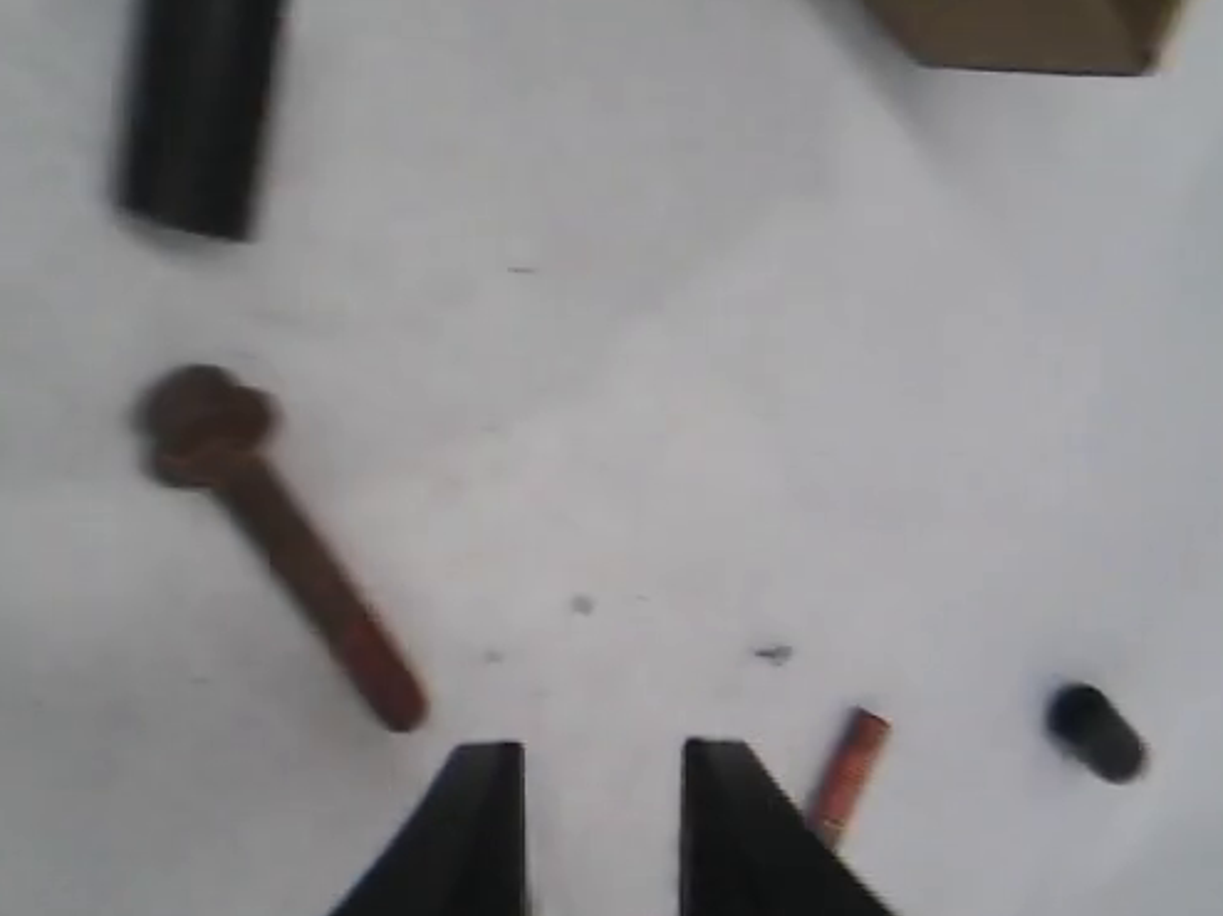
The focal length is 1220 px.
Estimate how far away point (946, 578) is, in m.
0.307
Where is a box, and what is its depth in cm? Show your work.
Pixel: (964, 13)
Edge pixels: (877, 16), (1177, 16)
Size in pixels = 1177 - 877 = 300 px
Actual size ~ 5.5 cm
Distance from the camera = focal length * actual size / size in pixels = 1220 * 5.5 / 300 = 22.4 cm
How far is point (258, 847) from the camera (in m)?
0.208
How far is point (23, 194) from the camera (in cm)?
15.9
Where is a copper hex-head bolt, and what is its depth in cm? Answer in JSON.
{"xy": [209, 427], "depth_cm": 16.9}
